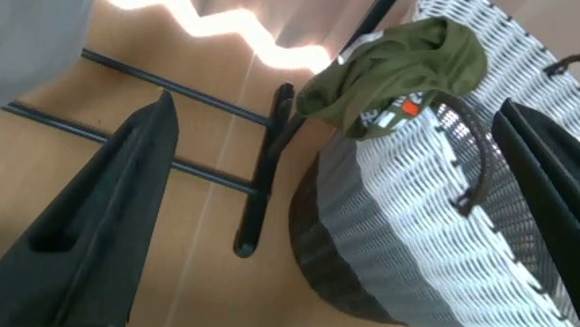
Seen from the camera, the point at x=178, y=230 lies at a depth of 76 cm.
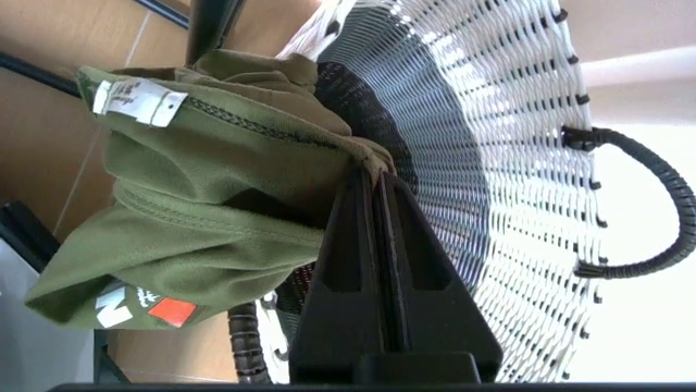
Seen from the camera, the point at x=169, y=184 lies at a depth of 13 cm.
